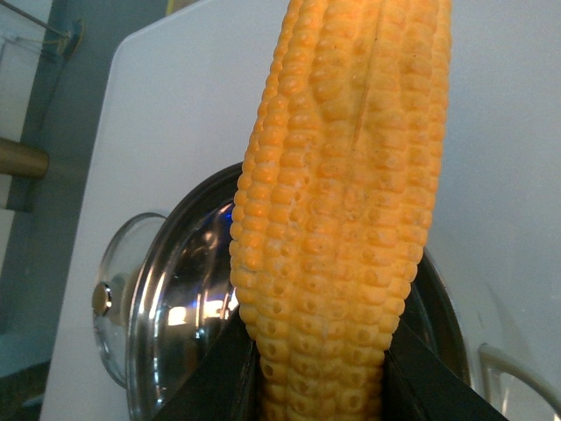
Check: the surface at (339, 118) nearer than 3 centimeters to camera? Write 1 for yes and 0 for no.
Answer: 0
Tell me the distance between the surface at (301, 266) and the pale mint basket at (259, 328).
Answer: The camera can't see the pale mint basket from here.
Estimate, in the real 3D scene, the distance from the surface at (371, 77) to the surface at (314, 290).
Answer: Measured point to point, the surface at (371, 77) and the surface at (314, 290) are 4.4 centimeters apart.
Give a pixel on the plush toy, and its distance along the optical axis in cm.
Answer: I can't answer that: there isn't a plush toy in the photo.
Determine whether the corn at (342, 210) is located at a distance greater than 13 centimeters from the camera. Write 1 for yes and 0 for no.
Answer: 0
